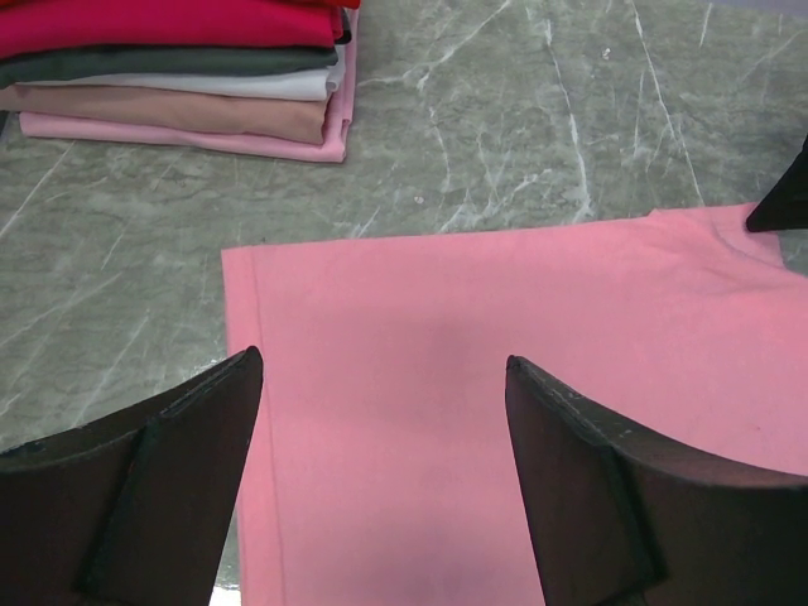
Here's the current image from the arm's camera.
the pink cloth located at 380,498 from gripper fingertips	8.5 in
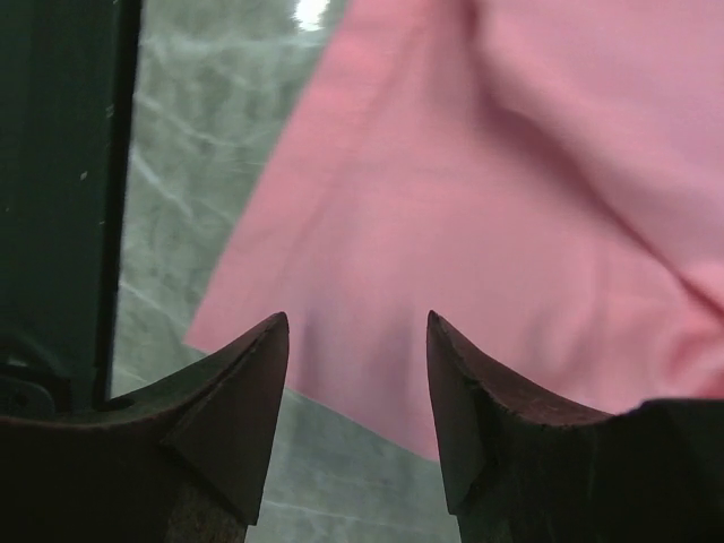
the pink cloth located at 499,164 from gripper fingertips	3.0 in
